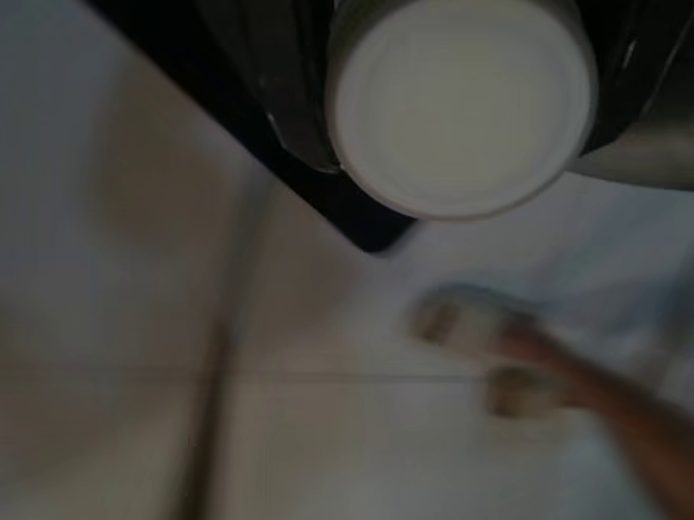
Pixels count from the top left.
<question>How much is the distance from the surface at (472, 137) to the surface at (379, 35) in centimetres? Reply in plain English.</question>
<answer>My estimate is 1.8 centimeters.</answer>
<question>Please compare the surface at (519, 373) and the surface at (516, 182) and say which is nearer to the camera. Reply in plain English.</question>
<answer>The surface at (516, 182) is closest.</answer>
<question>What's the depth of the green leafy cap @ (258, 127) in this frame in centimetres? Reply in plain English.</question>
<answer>The camera can't see the green leafy cap from here.</answer>
